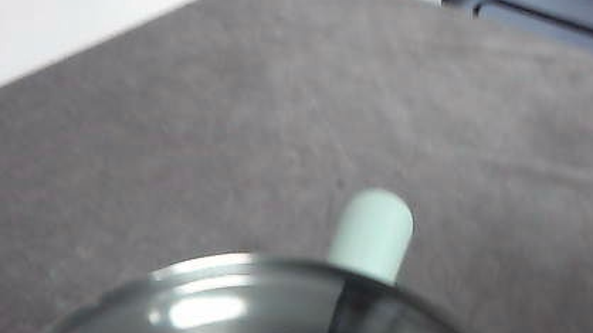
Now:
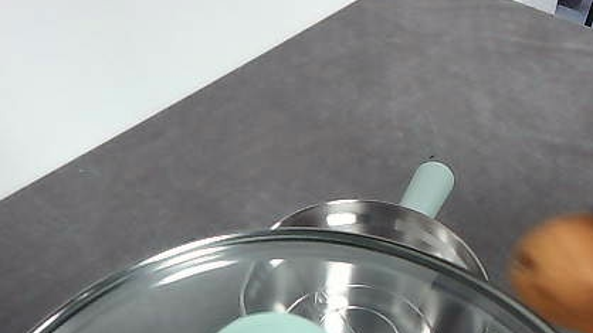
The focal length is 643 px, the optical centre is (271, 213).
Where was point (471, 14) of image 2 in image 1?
[367, 8]
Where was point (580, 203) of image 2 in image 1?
[551, 244]
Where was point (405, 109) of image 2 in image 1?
[296, 121]
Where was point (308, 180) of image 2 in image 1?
[158, 226]
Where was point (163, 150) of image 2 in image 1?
out of view
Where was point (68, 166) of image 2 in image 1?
out of view
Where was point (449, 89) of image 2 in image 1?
[351, 95]
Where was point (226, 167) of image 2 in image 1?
[23, 210]
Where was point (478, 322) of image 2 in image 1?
moved
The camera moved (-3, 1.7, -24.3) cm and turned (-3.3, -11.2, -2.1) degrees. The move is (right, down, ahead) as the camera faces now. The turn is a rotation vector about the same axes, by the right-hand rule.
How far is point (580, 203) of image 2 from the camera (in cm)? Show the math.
In image 1: (551, 244)
Lens distortion: small
Corrected for the turn = (551, 244) rotated by (3.3, 11.2, 2.1) degrees = (715, 222)
Disparity in x = 715 − 580 = 135 px
Pixels from centre = 715 − 271 = 444 px
Depth = (focal length × move right − pixels from centre × move ahead) ÷ disparity = (643 × (-3) − 444 × (-24.3)) ÷ 135 = (-1929 − (-10789.2)) ÷ 135 = 8860.2 ÷ 135 = 65.6 cm
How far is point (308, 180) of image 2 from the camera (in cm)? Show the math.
In image 1: (158, 226)
Lens distortion: small
Corrected for the turn = (158, 226) rotated by (3.3, 11.2, 2.1) degrees = (285, 187)
Disparity in x = 285 − 308 = -23 px
Pixels from centre = 285 − 271 = 14 px
Depth = (focal length × move right − pixels from centre × move ahead) ÷ disparity = (643 × (-3) − 14 × (-24.3)) ÷ (-23) = (-1929 − (-340.2)) ÷ (-23) = -1588.8 ÷ (-23) = 69.1 cm
